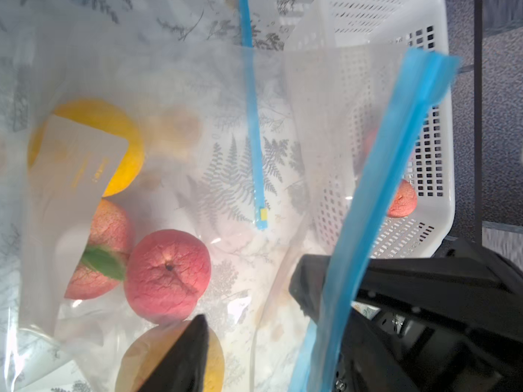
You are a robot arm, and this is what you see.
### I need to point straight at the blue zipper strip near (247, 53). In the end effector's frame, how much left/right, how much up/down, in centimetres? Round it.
The in-plane displacement from the gripper axis to the blue zipper strip near (247, 53) amounts to 3 cm left and 8 cm up.

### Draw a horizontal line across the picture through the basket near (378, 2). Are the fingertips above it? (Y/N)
N.

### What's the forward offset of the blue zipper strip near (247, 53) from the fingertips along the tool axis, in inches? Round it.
10 in more.

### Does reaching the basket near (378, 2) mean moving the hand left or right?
For the basket near (378, 2), it's right.

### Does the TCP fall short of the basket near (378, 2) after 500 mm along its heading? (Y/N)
N

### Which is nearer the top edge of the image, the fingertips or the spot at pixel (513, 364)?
The fingertips are closer to the top edge than the spot at pixel (513, 364).

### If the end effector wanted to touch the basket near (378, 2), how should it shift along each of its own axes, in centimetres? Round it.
The hand-frame displacement from the fingertips to the basket near (378, 2) is 13 cm right, 14 cm up and 31 cm forward.

